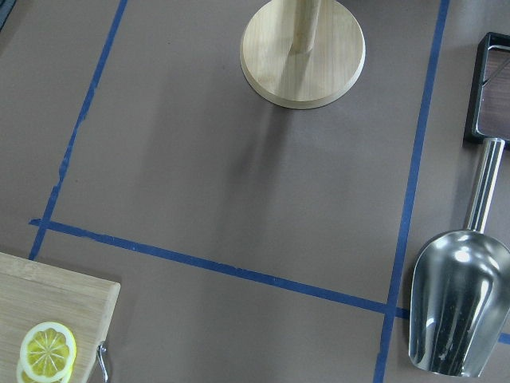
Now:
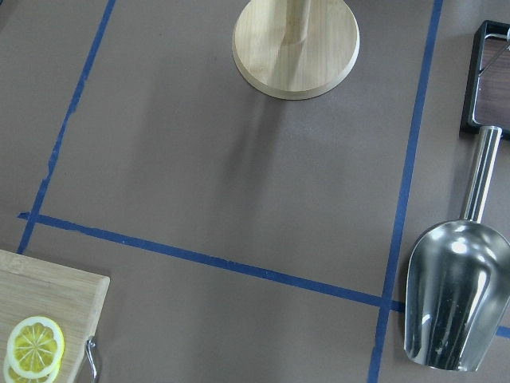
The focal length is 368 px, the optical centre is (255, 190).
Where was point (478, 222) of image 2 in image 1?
[481, 232]
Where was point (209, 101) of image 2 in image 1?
[217, 110]
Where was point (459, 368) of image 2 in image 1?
[462, 373]
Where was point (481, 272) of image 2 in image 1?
[484, 280]
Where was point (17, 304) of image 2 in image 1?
[29, 309]
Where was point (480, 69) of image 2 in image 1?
[484, 80]
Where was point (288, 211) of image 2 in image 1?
[294, 218]
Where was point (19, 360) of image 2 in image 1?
[32, 364]
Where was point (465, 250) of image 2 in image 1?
[468, 259]
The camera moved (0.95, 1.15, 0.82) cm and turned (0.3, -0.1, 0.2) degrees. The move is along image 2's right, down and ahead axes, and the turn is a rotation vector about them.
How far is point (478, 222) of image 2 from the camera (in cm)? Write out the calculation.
In image 1: (481, 232)
Lens distortion: small
Corrected for the turn = (481, 232) rotated by (-0.3, 0.1, -0.2) degrees = (482, 233)
Disparity in y = 233 − 222 = 11 px
Pixels from centre = 233 − 190 = 43 px
Depth = (focal length × move down − pixels from centre × move ahead) / disparity = (368 × 1.15 − 43 × 0.82) / 11 = (423.2 − 35.26) / 11 = 387.94 / 11 = 35.3 cm
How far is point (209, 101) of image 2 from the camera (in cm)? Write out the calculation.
In image 1: (217, 110)
Lens distortion: small
Corrected for the turn = (217, 110) rotated by (-0.3, 0.1, -0.2) degrees = (217, 112)
Disparity in y = 112 − 101 = 11 px
Pixels from centre = 112 − 190 = -78 px
Depth = (focal length × move down − pixels from centre × move ahead) / disparity = (368 × 1.15 − (-78) × 0.82) / 11 = (423.2 − (-63.96)) / 11 = 487.16 / 11 = 44.3 cm
